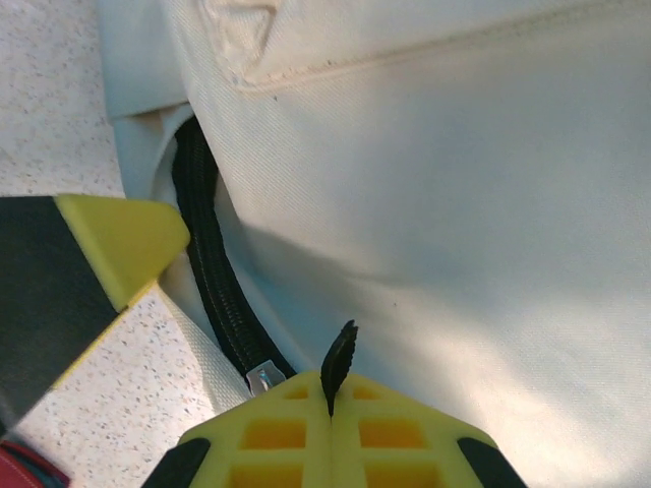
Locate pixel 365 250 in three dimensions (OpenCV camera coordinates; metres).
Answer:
(0.016, 0.001, 0.161)

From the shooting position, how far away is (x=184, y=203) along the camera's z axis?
157 millimetres

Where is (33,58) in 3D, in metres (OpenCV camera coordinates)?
(-0.211, -0.136, 0.282)

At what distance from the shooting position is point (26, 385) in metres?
0.095

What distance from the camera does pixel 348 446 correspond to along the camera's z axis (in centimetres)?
6.3

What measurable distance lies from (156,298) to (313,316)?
0.141 meters

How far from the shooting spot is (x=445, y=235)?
0.160m

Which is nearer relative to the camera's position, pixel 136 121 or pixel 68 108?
pixel 136 121

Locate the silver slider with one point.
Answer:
(262, 378)

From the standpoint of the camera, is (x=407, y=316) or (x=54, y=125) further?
(x=54, y=125)

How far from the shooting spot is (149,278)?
11.7cm

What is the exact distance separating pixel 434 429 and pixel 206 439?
0.123 ft

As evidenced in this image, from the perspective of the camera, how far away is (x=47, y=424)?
0.309 metres

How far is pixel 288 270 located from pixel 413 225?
0.055 meters

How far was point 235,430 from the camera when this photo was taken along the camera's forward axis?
6.7cm

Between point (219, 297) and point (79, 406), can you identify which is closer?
point (219, 297)

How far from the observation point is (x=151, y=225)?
0.126m

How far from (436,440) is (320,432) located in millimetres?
19
